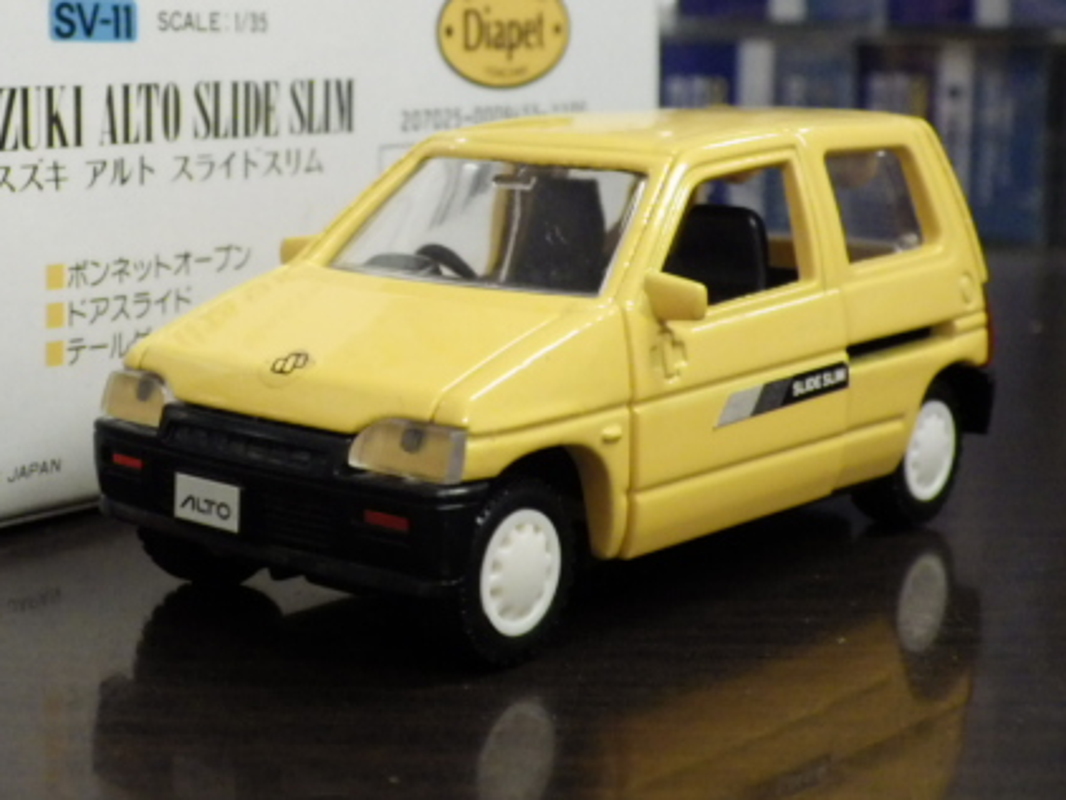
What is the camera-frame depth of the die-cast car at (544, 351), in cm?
21.8
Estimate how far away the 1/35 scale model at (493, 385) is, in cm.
21.8
